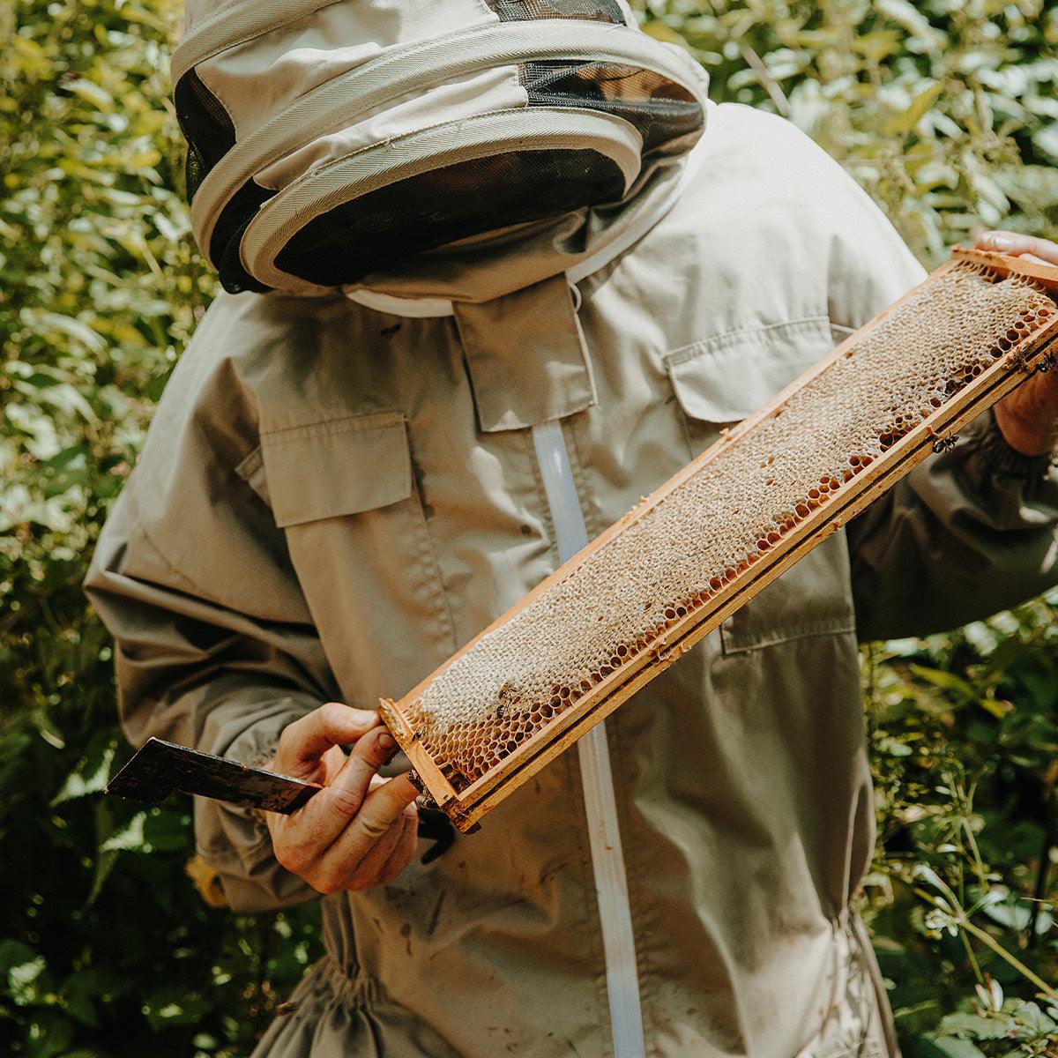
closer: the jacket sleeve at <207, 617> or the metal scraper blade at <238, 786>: the metal scraper blade
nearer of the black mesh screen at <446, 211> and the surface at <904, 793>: the black mesh screen at <446, 211>
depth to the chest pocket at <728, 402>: 845mm
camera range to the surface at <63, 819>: 1159mm
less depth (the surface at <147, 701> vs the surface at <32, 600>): the surface at <147, 701>
